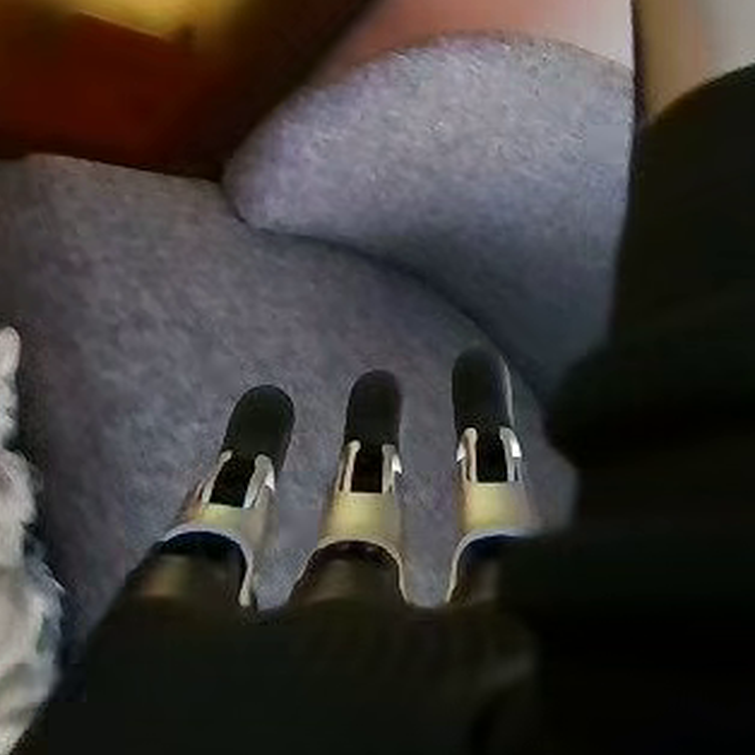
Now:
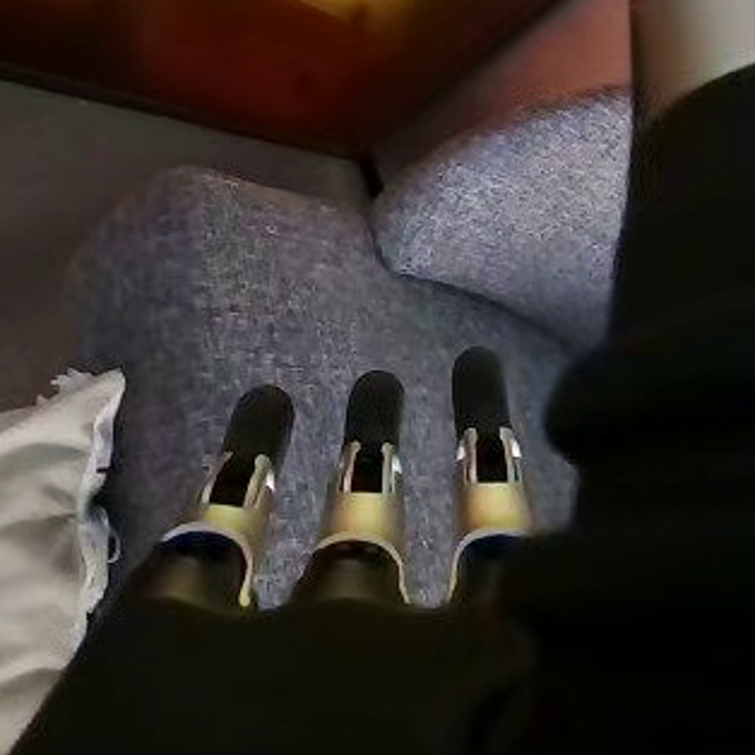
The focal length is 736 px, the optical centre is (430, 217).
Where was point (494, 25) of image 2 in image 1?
[316, 33]
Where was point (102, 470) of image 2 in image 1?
[11, 414]
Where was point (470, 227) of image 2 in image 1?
[312, 176]
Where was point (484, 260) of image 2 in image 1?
[331, 205]
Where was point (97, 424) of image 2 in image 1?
out of view
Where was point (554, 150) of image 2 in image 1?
[368, 97]
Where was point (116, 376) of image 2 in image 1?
[9, 330]
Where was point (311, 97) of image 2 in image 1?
[154, 125]
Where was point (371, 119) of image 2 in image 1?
[218, 139]
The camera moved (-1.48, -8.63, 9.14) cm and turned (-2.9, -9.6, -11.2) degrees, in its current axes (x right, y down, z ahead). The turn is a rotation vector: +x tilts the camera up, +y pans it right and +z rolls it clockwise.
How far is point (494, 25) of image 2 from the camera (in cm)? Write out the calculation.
Match in image 1: (316, 33)
Lens distortion: small
With the camera's turn undone = (316, 33) rotated by (2.9, 9.6, 11.2) degrees = (480, -12)
Shift in y = -12 − 25 = -37 px
Pixels from centre = -12 − 217 = -229 px
Depth = (focal length × move down − pixels from centre × move ahead) / shift = (736 × (-8.63) − (-229) × 9.14) / (-37) = (-6351.68 − (-2093.06)) / (-37) = -4258.62 / (-37) = 115.1 cm
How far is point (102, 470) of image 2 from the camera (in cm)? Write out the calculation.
Match in image 1: (11, 414)
Lens distortion: small
With the camera's turn undone = (11, 414) rotated by (2.9, 9.6, 11.2) degrees = (140, 295)
Shift in y = 295 − 470 = -175 px
Pixels from centre = 295 − 217 = 78 px
Depth = (focal length × move down − pixels from centre × move ahead) / shift = (736 × (-8.63) − 78 × 9.14) / (-175) = (-6351.68 − 712.92) / (-175) = -7064.6 / (-175) = 40.4 cm
